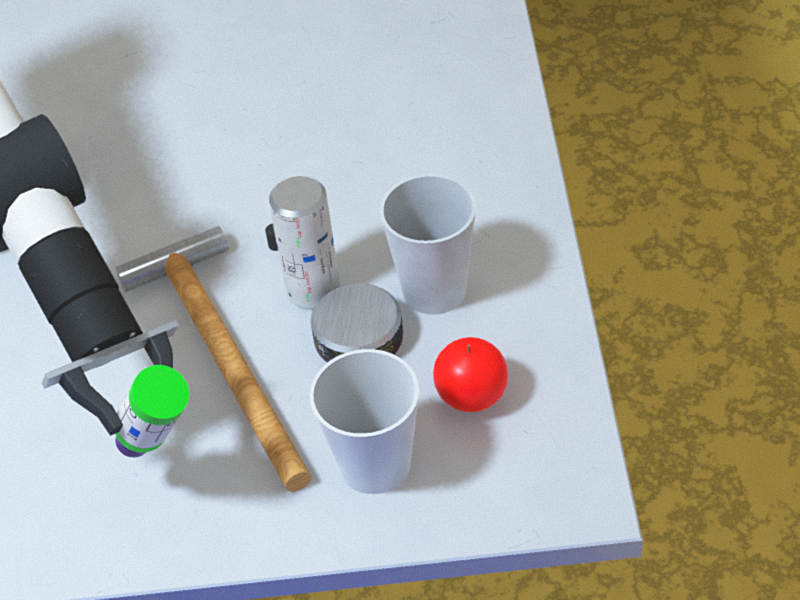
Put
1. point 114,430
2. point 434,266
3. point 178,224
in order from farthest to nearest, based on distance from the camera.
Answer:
point 178,224 → point 434,266 → point 114,430

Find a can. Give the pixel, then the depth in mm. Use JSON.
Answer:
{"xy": [304, 239], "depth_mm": 1416}

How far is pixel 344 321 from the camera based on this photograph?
1.434m

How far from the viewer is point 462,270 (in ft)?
4.729

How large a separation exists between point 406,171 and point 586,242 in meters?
1.009

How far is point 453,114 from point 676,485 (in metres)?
0.825

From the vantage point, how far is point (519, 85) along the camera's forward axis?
1.683m

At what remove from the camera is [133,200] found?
5.275 feet

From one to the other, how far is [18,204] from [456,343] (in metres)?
0.397

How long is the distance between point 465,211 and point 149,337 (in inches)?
12.88

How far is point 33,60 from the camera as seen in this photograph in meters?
1.768

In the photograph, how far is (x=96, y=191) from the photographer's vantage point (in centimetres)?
162.1

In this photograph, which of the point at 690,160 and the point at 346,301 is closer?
the point at 346,301

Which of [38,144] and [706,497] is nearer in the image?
[38,144]

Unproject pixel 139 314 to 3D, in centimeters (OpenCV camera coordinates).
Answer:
(-25.3, 1.4, 150.4)

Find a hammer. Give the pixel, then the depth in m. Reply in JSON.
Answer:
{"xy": [219, 342], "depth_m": 1.440}

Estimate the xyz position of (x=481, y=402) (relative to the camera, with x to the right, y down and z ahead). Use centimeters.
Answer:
(7.2, 9.0, 136.5)

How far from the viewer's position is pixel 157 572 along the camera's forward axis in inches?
51.65

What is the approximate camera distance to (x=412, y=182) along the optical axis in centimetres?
144.0
